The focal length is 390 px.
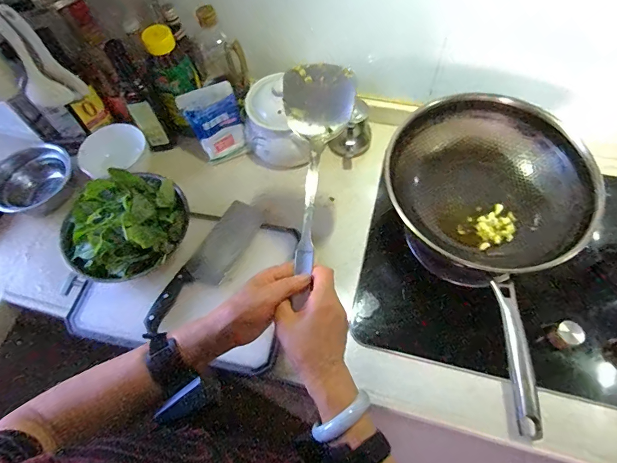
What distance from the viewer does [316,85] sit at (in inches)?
19.64

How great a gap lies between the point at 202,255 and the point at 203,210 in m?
0.105

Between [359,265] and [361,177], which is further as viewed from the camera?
[361,177]

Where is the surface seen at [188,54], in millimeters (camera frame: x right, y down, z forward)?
(-217, -321, 700)

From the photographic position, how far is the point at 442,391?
586mm

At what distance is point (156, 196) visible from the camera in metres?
0.665

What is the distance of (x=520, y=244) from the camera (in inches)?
24.41

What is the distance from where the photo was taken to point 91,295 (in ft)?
2.178

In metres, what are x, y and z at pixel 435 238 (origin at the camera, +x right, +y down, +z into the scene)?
(0.211, 0.011, 0.638)

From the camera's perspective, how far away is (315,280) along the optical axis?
17.31 inches

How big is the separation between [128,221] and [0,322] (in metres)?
0.325

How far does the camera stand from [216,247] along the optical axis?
2.314ft

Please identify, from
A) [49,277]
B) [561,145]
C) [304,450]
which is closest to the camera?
[304,450]

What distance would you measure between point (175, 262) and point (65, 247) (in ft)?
0.579

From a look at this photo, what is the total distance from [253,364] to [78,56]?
61.0 cm

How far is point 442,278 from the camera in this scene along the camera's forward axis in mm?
659

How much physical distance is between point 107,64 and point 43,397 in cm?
57.2

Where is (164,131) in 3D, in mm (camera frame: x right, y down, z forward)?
(-295, -205, 788)

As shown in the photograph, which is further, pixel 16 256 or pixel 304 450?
pixel 16 256

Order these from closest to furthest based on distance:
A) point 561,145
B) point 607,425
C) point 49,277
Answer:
point 607,425 < point 561,145 < point 49,277

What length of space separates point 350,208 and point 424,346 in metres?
0.284

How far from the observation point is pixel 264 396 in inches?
16.97
